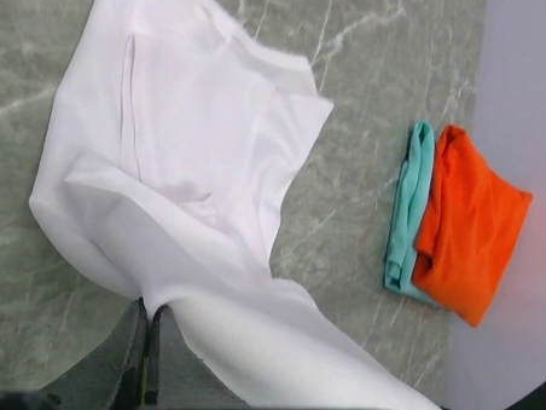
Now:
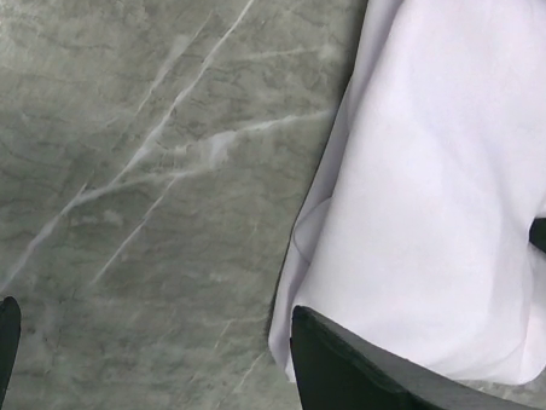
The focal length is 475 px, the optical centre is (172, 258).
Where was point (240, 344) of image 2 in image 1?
[50, 289]
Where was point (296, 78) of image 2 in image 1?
[9, 71]
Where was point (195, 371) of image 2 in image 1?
[17, 322]
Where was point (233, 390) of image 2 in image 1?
[60, 330]
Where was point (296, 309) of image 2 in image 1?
on the gripper
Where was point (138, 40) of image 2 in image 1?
out of view
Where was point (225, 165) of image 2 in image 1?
out of view
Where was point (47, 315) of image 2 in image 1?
out of view
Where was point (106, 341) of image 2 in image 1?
out of view
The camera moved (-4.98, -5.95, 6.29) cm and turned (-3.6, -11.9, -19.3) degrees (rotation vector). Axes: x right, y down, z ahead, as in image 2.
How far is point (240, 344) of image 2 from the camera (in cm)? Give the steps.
Same point in image 1: (50, 289)
Lens distortion: small
Without the rotation = (50, 289) rotated by (3.6, 11.9, 19.3) degrees = (151, 235)
Parallax in y = 235 - 344 = -109 px
Pixels from centre = 235 - 258 = -23 px
Depth = (focal length * move down - pixels from centre * move ahead) / parallax = (475 * (-5.95) - (-23) * 6.29) / (-109) = (-2826.25 - (-144.67)) / (-109) = -2681.58 / (-109) = 24.6 cm
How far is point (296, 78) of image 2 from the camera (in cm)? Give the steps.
Same point in image 1: (9, 71)
Lens distortion: small
Without the rotation = (9, 71) rotated by (3.6, 11.9, 19.3) degrees = (183, 16)
Parallax in x = 183 - 296 = -113 px
Pixels from centre = 183 - 172 = 11 px
Depth = (focal length * move right - pixels from centre * move ahead) / parallax = (475 * (-4.98) - 11 * 6.29) / (-113) = (-2365.5 - 69.19) / (-113) = -2434.69 / (-113) = 21.5 cm
